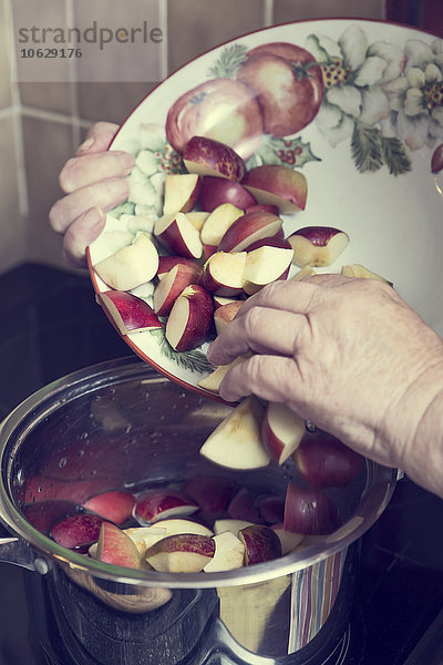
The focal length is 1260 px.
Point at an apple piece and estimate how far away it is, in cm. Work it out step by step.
Location: (238, 439)
Endpoints: (225, 466), (257, 400)
Size in pixels = √((257 − 225)² + (466 − 400)²) = 73 px
Real size ≈ 4.0 cm
Depth = focal length × real size ÷ size in pixels = 1260 × 4.0 ÷ 73 = 69.0 cm
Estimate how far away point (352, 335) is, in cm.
60.8
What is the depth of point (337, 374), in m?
0.60
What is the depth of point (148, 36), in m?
0.95
